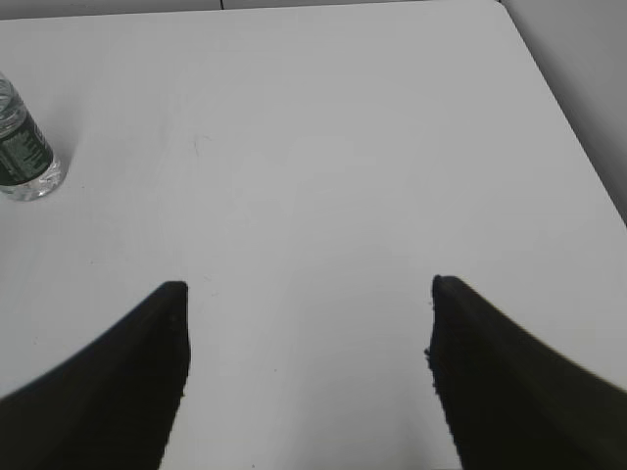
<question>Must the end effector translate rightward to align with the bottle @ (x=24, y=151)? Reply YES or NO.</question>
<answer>NO.</answer>
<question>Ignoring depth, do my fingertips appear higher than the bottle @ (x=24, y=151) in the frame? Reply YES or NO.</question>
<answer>NO.</answer>
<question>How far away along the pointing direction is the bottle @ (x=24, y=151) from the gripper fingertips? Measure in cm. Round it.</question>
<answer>About 30cm.</answer>
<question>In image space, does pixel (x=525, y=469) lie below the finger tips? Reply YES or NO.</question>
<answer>YES.</answer>
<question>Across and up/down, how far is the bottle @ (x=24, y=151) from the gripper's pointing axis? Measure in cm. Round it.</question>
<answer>Left 23cm; down 4cm.</answer>
